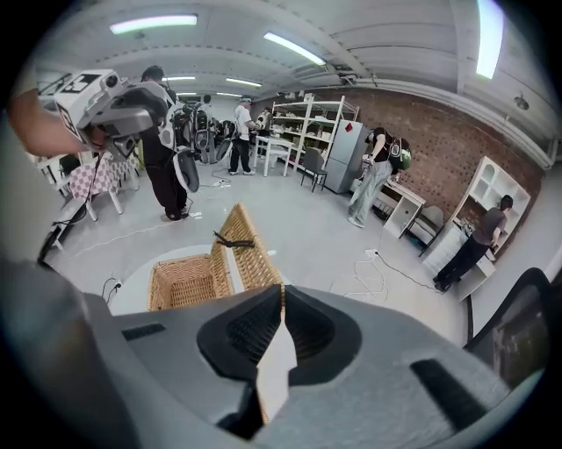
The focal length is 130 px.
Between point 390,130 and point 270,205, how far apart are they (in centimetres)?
283.8

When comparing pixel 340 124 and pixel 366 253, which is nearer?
pixel 366 253

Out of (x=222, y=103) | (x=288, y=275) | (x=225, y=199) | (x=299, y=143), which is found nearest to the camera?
(x=288, y=275)

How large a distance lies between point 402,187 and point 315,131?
2.688 meters

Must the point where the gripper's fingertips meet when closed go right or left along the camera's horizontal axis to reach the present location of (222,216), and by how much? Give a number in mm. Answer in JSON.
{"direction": "left", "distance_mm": 734}

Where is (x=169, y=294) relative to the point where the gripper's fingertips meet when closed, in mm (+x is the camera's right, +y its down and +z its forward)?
(-253, 122, 116)

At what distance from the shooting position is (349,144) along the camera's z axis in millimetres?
2281

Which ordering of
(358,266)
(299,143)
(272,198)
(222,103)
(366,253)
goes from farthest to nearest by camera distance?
(222,103)
(299,143)
(272,198)
(366,253)
(358,266)

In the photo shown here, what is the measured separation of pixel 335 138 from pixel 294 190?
1.541 m

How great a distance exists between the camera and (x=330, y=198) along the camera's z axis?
2608mm

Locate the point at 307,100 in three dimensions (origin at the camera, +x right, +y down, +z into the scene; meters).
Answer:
(0.667, -3.134, 2.791)

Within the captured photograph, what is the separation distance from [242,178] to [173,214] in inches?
63.25

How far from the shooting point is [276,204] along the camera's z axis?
2.004 metres

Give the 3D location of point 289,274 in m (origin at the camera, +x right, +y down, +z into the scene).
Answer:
(0.058, 0.493, 1.093)

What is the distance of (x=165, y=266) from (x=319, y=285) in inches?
43.72

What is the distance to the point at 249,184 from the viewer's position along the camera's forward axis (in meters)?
2.409

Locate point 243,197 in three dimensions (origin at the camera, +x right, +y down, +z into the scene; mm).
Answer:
(-603, -318, 1990)

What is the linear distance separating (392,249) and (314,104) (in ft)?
11.767

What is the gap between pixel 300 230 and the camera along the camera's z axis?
5.305 ft

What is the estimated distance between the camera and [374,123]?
84.22 inches

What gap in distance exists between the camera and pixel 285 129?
3.839 meters

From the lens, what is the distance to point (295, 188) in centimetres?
263.3

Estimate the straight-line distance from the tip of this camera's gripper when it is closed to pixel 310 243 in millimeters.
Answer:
1411

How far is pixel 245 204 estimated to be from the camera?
1845 millimetres

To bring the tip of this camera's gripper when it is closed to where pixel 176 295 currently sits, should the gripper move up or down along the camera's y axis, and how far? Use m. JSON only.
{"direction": "down", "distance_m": 0.125}

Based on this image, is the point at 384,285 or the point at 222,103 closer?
the point at 384,285

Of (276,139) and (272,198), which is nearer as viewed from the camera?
(272,198)
